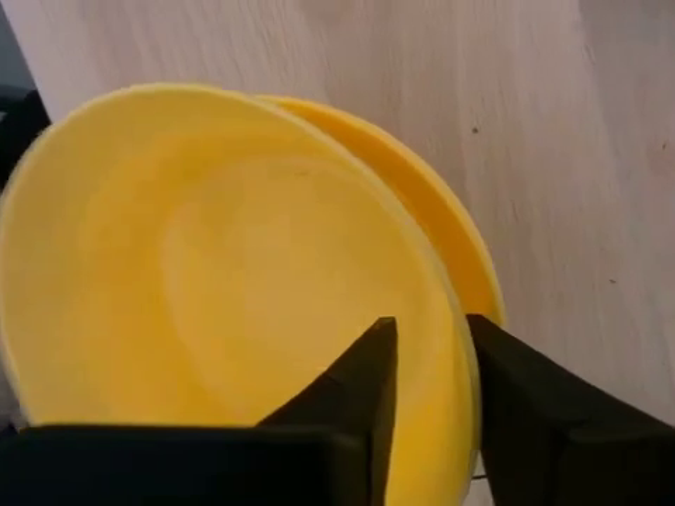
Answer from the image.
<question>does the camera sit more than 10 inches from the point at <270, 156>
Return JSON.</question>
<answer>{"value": false}</answer>
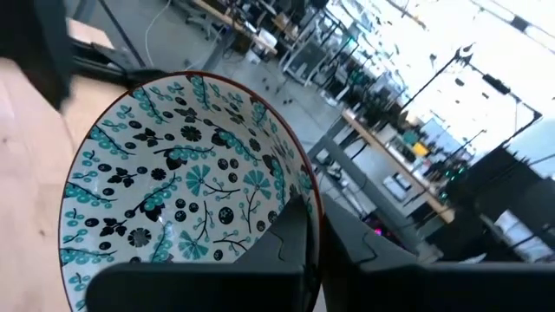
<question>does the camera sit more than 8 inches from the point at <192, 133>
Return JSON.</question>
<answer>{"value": false}</answer>
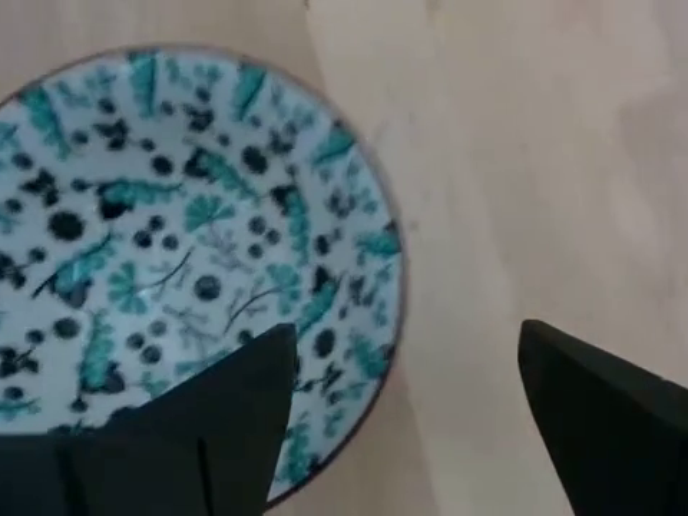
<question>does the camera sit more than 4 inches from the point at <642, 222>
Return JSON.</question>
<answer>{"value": true}</answer>
